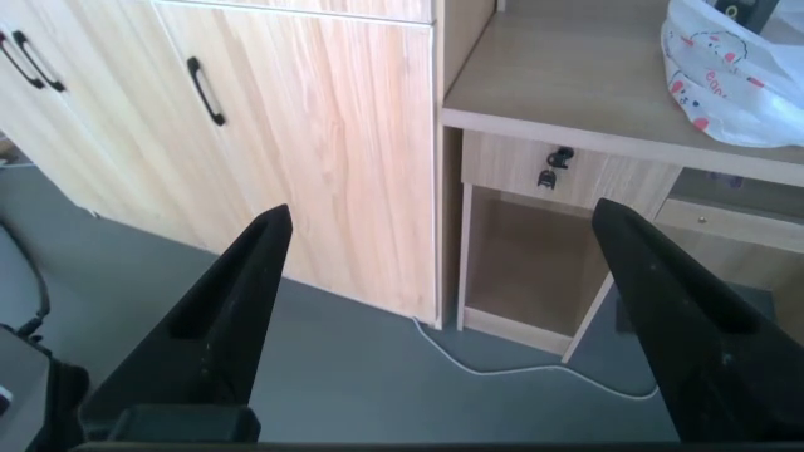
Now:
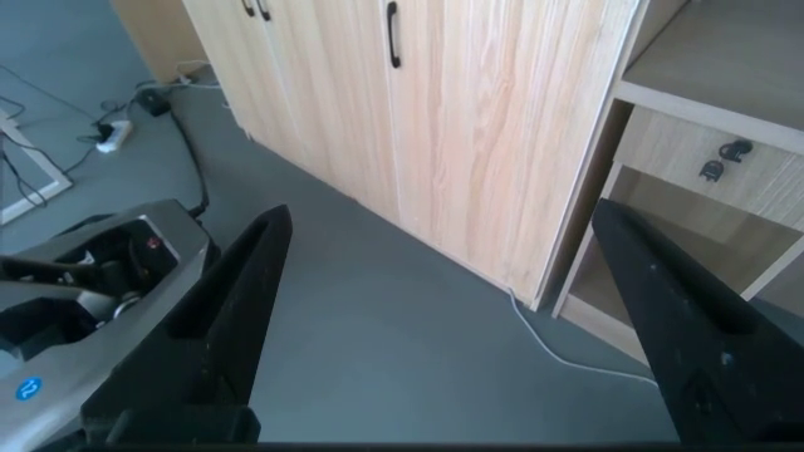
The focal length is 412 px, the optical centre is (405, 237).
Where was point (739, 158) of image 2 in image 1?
[565, 165]
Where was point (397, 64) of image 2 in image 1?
[221, 121]
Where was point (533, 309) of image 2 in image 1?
[438, 328]
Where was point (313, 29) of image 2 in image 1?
[118, 95]
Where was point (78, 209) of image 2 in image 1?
out of view
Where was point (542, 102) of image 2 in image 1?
[377, 138]
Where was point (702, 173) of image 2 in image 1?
[540, 183]
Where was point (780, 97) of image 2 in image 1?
[585, 102]
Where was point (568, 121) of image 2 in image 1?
[407, 153]
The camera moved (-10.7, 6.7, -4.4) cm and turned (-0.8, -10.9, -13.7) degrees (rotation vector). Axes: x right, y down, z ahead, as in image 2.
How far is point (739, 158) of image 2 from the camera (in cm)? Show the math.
Same point in image 1: (565, 165)
Lens distortion: small
Without the rotation = (565, 165) rotated by (0.8, 10.9, 13.7) degrees = (679, 206)
Disparity in x = 679 - 739 = -60 px
Pixels from centre = 679 - 405 = 274 px
Depth = (focal length * move right - pixels from centre * move ahead) / disparity = (412 * (-10.7) - 274 * (-4.4)) / (-60) = (-4408.4 - (-1205.6)) / (-60) = -3202.8 / (-60) = 53.4 cm
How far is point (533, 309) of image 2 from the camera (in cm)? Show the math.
Same point in image 1: (438, 328)
Lens distortion: small
Without the rotation = (438, 328) rotated by (0.8, 10.9, 13.7) degrees = (495, 339)
Disparity in x = 495 - 533 = -38 px
Pixels from centre = 495 - 405 = 90 px
Depth = (focal length * move right - pixels from centre * move ahead) / disparity = (412 * (-10.7) - 90 * (-4.4)) / (-38) = (-4408.4 - (-396)) / (-38) = -4012.4 / (-38) = 105.6 cm
